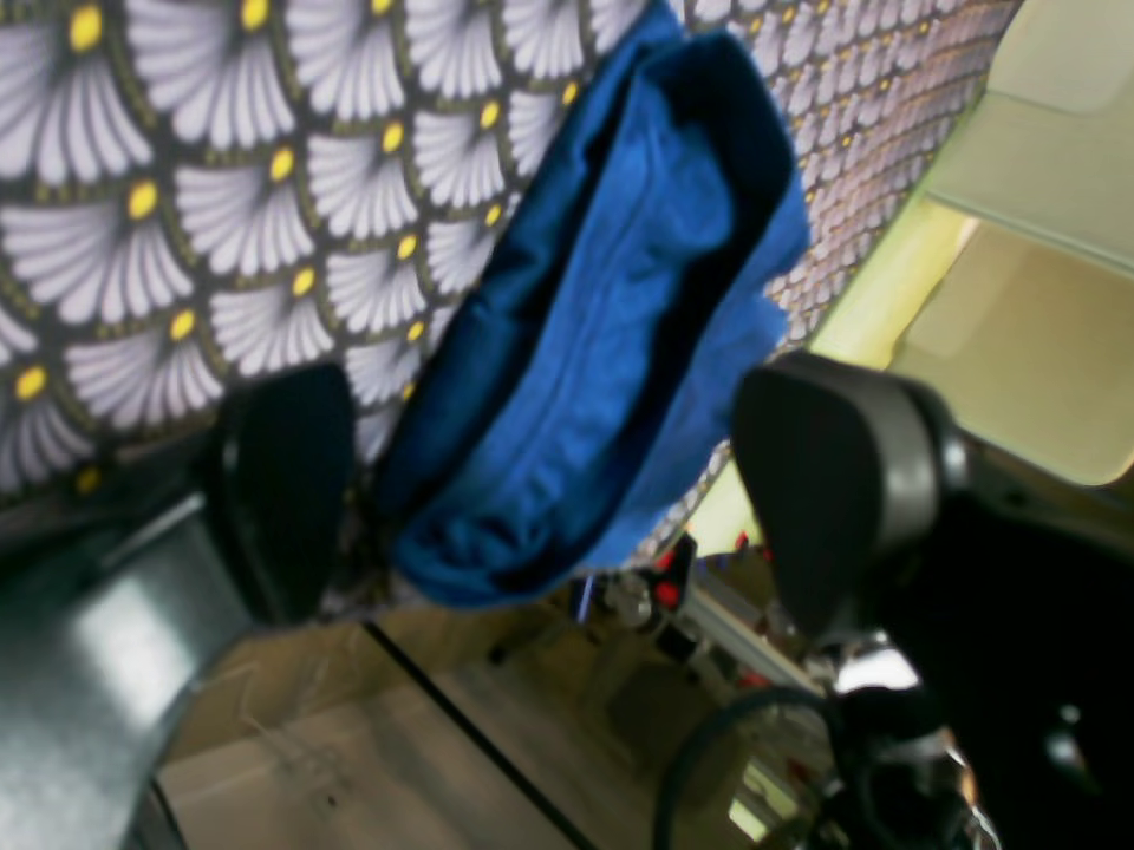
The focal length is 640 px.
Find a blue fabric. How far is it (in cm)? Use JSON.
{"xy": [562, 426], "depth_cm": 20.8}
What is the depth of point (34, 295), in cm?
11.0
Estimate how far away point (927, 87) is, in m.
0.443
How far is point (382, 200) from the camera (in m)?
0.154
